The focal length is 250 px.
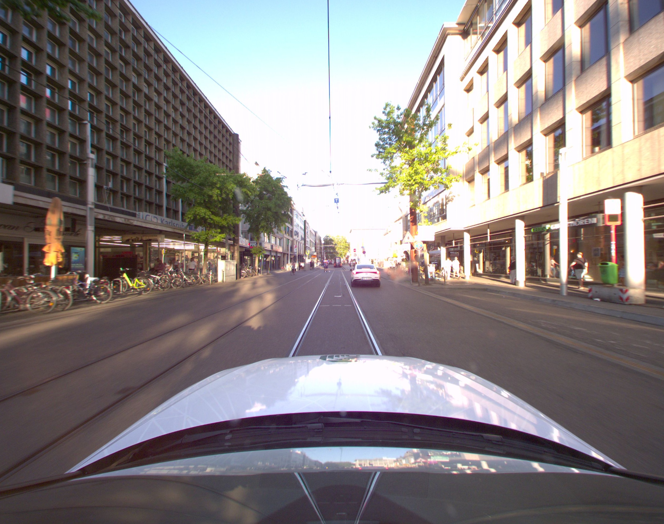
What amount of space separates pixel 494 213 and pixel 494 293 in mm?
5960

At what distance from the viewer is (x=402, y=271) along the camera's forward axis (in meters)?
24.7

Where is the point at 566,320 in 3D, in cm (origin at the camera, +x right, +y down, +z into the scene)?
(594, 152, 641)

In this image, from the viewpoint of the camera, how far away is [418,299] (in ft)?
34.2

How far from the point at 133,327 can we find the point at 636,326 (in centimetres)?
1189

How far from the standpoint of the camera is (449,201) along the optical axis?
18.9 metres

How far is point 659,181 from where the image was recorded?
25.6ft

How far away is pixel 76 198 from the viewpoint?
12503 millimetres

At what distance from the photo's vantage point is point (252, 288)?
15116 mm

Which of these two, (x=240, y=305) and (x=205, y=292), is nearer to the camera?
(x=240, y=305)

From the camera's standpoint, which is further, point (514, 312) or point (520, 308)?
point (520, 308)

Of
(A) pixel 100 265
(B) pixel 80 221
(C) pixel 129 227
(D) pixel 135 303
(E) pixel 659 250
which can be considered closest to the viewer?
(D) pixel 135 303

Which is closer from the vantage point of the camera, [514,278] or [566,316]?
[566,316]

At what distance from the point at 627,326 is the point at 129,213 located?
22158 mm

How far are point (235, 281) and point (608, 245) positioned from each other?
2337cm

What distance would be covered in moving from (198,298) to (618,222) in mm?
16308

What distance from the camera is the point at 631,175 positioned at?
802cm

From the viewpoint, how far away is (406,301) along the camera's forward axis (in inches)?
383

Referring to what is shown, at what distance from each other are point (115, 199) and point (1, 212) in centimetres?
564

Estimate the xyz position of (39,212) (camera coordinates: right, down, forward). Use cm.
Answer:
(-1150, -183, 962)

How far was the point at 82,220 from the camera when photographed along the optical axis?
11391mm

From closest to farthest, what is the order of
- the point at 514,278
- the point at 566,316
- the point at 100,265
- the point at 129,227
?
the point at 566,316 → the point at 129,227 → the point at 514,278 → the point at 100,265

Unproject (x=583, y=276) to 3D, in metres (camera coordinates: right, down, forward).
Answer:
(11.96, 0.76, 12.04)
